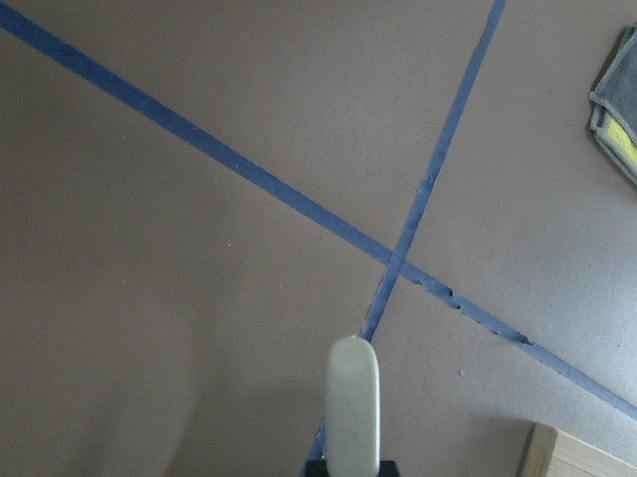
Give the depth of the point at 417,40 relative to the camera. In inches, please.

11.9 in.

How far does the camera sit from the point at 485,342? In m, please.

0.318 m.

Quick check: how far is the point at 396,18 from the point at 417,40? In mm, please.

20 mm.

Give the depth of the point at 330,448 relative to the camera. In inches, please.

6.1 in.

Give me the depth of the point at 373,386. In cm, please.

15.5 cm.

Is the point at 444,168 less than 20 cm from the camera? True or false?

False.

